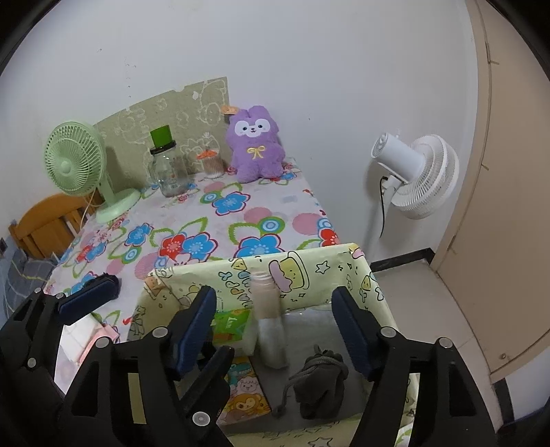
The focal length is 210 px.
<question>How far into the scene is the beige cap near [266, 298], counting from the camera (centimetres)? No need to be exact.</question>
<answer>17</answer>
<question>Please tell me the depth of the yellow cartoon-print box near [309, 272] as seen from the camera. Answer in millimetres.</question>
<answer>184</answer>
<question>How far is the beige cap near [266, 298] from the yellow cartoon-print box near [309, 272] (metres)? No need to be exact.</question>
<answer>0.05</answer>
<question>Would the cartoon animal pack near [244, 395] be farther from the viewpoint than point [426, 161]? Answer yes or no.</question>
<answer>No.</answer>
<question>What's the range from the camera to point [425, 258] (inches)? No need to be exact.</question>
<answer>44</answer>
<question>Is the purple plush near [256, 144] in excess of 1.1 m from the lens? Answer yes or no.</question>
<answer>No.</answer>
